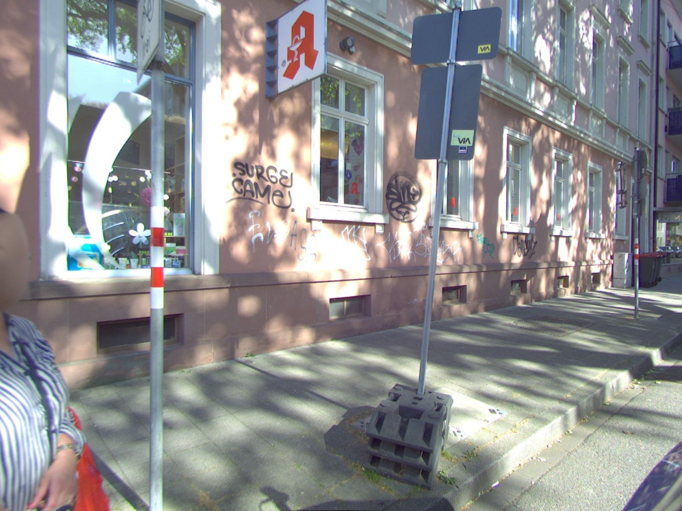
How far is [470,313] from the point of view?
302 inches

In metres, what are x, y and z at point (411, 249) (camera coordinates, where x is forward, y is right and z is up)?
(6.71, 1.12, 0.09)

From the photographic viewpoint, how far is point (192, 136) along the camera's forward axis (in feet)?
14.8

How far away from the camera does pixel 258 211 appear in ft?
15.9

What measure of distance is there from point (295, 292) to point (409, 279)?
221cm

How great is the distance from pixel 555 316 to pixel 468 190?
2.68 metres

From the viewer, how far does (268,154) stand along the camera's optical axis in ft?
16.0

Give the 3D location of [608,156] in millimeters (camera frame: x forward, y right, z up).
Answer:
(13084, 8196, 2919)

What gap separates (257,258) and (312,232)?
0.85 meters

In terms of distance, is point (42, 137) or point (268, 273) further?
point (268, 273)

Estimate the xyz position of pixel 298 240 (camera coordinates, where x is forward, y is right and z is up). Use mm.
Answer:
(5245, -528, 174)

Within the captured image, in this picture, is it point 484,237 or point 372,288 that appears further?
point 484,237

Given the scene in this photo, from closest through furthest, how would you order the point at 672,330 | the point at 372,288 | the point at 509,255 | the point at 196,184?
the point at 196,184 < the point at 372,288 < the point at 672,330 < the point at 509,255

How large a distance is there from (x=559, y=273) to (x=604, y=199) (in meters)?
4.03

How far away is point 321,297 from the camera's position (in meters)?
5.40

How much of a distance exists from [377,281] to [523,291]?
4.94 meters

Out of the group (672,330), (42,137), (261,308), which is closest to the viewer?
(42,137)

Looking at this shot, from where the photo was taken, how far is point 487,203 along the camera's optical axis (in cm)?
828

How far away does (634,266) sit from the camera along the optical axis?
1371 cm

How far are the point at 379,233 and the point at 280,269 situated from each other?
1.79m

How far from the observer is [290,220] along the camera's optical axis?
514 cm

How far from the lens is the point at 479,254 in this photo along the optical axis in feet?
26.7

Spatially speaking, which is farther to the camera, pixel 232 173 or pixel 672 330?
pixel 672 330
